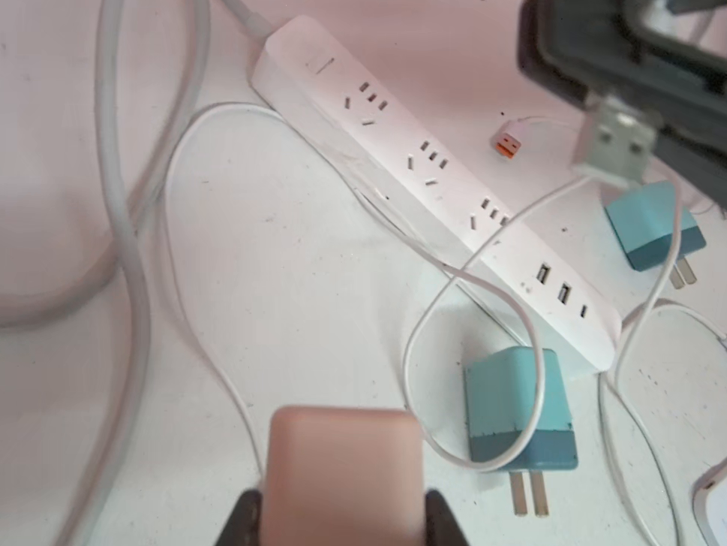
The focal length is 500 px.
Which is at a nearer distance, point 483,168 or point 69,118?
point 69,118

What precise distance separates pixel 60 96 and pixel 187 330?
0.114 meters

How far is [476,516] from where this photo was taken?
23.2 cm

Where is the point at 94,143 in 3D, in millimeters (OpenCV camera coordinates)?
(-118, -54, 210)

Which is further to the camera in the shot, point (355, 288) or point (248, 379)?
point (355, 288)

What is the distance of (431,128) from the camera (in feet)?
0.969

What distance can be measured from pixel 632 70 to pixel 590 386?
0.719 ft

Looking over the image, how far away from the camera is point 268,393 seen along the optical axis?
8.26 inches

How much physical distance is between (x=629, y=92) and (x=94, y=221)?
193mm

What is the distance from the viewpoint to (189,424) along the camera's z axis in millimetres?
194

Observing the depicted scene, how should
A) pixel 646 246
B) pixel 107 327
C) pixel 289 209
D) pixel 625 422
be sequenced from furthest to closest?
pixel 646 246 → pixel 625 422 → pixel 289 209 → pixel 107 327

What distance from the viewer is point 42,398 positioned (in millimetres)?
176

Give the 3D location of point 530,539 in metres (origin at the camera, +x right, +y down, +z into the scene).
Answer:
(0.074, 0.111, 0.239)

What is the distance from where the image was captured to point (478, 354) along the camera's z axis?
26.0 centimetres

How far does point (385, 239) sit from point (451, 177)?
44 millimetres

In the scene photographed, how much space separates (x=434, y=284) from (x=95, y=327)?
0.157m

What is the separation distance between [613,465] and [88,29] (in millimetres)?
329

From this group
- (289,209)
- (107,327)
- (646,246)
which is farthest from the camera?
(646,246)

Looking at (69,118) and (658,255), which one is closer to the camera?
(69,118)

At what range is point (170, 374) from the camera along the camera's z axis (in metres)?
0.196

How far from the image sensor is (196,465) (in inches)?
7.52

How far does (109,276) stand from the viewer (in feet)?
0.644

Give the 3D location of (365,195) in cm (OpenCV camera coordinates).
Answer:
(0.0, -3.8, 25.7)
